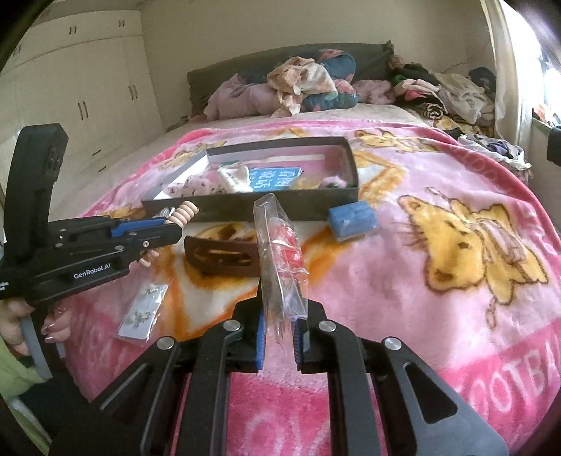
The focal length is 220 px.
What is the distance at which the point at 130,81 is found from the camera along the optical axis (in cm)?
173.9

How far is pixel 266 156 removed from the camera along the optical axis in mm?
423

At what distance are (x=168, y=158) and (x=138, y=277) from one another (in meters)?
0.570

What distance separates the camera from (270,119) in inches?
40.28

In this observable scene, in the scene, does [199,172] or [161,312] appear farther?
[199,172]

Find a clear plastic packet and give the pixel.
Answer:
[279,242]

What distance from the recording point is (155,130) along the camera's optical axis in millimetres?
2384

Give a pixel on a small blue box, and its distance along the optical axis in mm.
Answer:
(352, 219), 192 mm

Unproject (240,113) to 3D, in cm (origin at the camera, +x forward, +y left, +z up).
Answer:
(128.5, 26.0, 78.4)

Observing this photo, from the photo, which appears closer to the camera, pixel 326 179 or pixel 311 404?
pixel 311 404

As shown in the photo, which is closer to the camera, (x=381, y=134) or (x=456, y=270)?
(x=456, y=270)

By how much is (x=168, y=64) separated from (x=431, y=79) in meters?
2.894

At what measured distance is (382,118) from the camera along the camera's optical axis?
0.790 metres

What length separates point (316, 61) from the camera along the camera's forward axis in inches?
42.64

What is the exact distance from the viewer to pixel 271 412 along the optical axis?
9.8 centimetres

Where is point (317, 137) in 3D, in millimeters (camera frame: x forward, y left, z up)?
(388, -76, 180)

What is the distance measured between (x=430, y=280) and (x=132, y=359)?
260 mm

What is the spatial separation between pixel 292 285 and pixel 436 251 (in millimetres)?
155

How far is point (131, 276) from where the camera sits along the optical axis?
0.676ft
